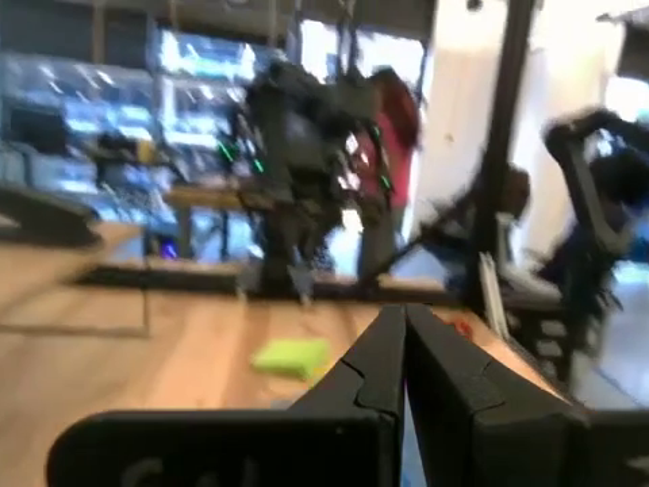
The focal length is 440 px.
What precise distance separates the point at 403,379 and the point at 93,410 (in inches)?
17.48

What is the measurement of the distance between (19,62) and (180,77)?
1240mm

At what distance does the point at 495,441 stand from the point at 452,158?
476.7cm

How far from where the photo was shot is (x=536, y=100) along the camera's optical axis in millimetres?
3729

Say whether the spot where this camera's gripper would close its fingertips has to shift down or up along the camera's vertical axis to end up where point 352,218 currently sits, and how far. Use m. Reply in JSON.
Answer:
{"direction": "up", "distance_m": 0.053}

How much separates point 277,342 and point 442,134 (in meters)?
4.301

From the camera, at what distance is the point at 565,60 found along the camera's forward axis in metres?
3.672

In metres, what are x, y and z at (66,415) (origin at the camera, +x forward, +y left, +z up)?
(0.415, 0.234, -0.157)

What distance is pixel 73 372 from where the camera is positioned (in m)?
0.488

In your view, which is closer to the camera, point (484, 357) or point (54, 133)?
point (484, 357)

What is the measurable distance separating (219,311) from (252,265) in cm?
14.3

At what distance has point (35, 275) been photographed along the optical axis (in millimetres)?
347

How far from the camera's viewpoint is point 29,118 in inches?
147.72

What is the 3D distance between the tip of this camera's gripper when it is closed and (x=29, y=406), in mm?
451

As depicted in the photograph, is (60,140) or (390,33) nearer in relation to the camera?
(60,140)

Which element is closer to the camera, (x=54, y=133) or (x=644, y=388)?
(x=644, y=388)

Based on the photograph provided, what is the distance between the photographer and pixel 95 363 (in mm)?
510

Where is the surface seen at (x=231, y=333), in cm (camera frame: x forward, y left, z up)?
(61.9, 12.7, -12.5)

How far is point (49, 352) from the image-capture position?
52.5 cm

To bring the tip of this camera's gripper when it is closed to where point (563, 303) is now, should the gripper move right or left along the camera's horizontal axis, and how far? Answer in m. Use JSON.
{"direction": "right", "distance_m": 0.451}

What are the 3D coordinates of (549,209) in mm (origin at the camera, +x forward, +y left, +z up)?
(3650, -1958, 300)

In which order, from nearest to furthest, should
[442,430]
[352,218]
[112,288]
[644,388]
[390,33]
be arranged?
1. [442,430]
2. [352,218]
3. [112,288]
4. [644,388]
5. [390,33]

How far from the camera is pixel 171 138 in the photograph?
12.712ft

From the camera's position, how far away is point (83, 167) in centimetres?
387.2

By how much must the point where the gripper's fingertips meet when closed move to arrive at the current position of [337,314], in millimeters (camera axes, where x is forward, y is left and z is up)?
(616, -3, -97)

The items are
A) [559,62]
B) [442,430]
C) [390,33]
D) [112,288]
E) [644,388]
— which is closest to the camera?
[442,430]

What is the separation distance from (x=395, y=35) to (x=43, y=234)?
4.558 meters
